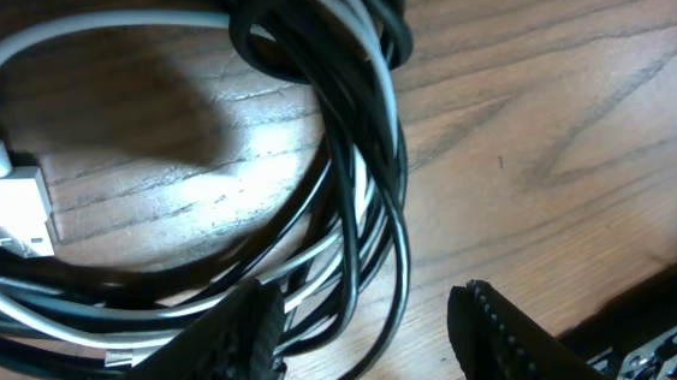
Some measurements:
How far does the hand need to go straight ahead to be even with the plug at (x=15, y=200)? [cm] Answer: 1.0 cm
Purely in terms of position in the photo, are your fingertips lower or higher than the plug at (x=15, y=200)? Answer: lower
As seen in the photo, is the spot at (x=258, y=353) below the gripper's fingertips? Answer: yes
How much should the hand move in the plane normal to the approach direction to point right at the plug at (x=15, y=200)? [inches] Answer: left by 3.3 in / up by 0.9 in
